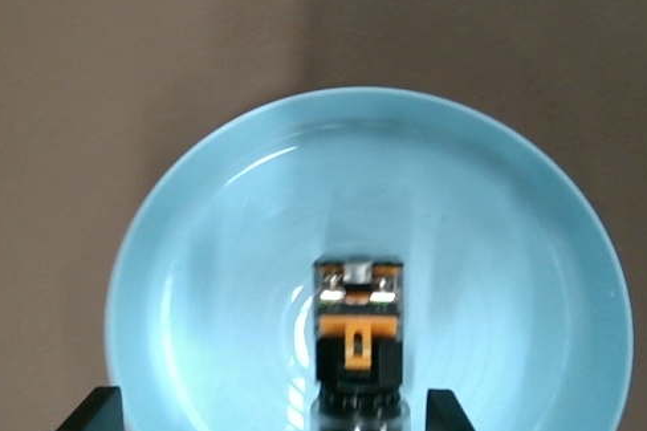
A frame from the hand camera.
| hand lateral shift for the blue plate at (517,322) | Right: 8.6 centimeters. |
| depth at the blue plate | 18.5 centimeters. |
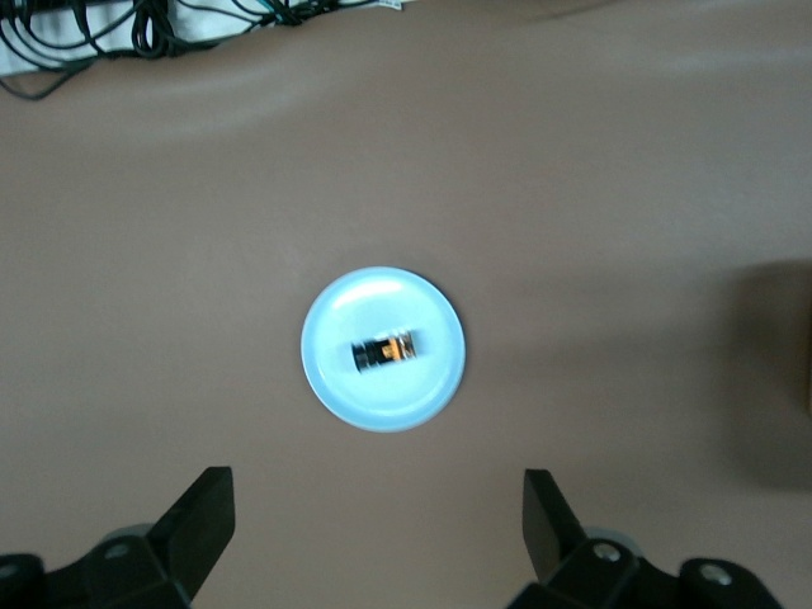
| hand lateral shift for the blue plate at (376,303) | Left: 2.9 centimeters. |
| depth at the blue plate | 56.1 centimeters. |
